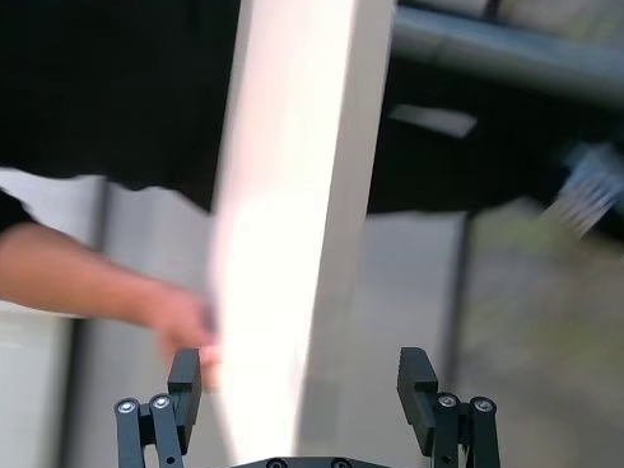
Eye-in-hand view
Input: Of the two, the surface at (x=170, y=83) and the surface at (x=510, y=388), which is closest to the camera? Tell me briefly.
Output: Closer: the surface at (x=170, y=83)
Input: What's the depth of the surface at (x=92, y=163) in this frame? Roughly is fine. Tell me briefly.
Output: About 60 cm from the camera.
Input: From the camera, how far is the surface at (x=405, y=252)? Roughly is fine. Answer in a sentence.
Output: Its depth is about 141 cm.
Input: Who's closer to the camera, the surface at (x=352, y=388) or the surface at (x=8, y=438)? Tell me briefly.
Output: Closer: the surface at (x=8, y=438)
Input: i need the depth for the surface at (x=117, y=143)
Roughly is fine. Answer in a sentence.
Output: I'd estimate 58 cm.
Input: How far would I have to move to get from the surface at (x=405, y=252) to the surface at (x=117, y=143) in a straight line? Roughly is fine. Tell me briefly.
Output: Around 97 cm.
